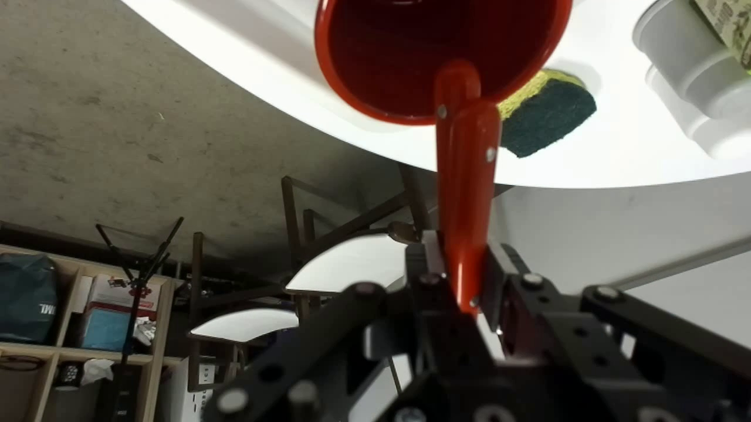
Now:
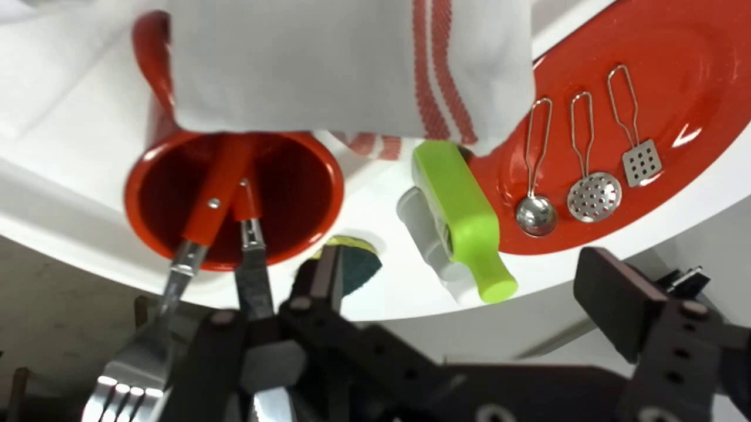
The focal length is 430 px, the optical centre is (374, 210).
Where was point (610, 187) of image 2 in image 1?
out of view
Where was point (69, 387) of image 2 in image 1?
[233, 250]
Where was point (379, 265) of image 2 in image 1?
[592, 108]
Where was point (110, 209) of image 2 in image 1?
[300, 26]
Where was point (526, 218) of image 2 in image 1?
out of view
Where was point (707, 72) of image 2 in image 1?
out of view
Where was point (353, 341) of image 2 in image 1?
on the gripper
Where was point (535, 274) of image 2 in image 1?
out of view
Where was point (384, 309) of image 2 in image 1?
[571, 176]
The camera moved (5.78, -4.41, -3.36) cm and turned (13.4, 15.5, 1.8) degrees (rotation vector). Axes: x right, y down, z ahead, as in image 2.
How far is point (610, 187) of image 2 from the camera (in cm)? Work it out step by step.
Match in image 1: out of view, so can't triangulate
Depth by eye ≈ 37.7 cm
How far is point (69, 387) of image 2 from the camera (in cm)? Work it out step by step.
Match in image 1: (233, 250)
Lens distortion: small
Corrected for the turn = (233, 250) rotated by (-13.4, -15.5, -1.8) degrees = (77, 378)
Parallax in y = 378 − 387 = -9 px, too small to triangulate
Depth by eye ≈ 177.0 cm
